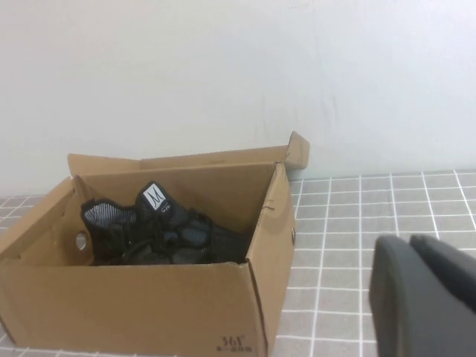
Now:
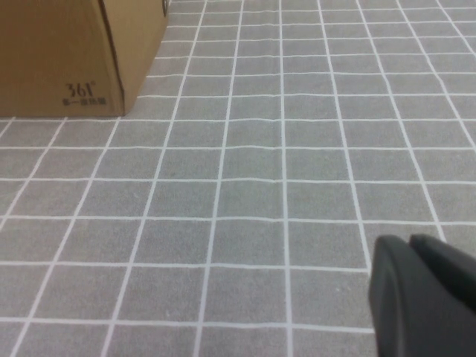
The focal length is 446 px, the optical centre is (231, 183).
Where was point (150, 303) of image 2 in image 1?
out of view
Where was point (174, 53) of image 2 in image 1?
[303, 283]
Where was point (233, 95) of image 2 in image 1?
[364, 340]
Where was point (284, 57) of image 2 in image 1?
hidden
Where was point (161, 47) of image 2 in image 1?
[291, 275]
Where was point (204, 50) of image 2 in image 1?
[330, 281]
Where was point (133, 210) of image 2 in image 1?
out of view
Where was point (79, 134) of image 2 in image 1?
out of view
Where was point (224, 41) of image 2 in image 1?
[348, 269]
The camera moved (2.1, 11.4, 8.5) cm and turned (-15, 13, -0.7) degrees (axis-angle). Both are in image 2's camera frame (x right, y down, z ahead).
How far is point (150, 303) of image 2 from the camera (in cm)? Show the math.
Match in image 1: out of view, so can't triangulate
Depth ≈ 25.2 cm
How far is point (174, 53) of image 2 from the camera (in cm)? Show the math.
Match in image 1: (303, 283)
Lens distortion: small
Without the rotation = (303, 283) rotated by (15, -13, 0.7) degrees = (200, 164)
Parallax in y = 164 - 53 = 111 px
Pixels from centre = 164 - 183 = -19 px
Depth = (focal length × move down - pixels from centre × move ahead) / parallax = (446 × 11.4 - (-19) × 8.5) / 111 = (5084.4 - (-161.5)) / 111 = 5245.9 / 111 = 47.3 cm
